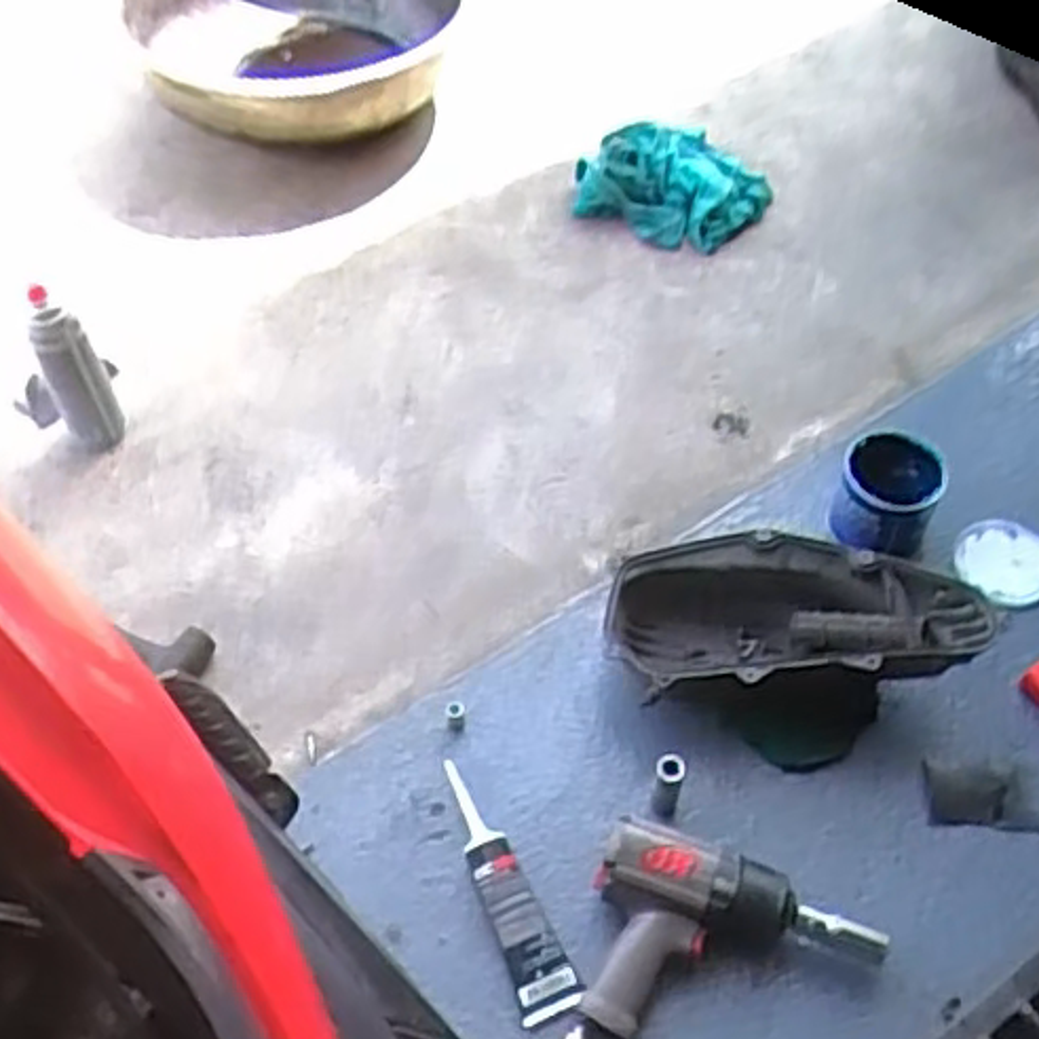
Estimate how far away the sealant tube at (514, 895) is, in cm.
104.1
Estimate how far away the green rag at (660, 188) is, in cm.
153.9
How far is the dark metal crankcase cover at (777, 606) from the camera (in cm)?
112.2
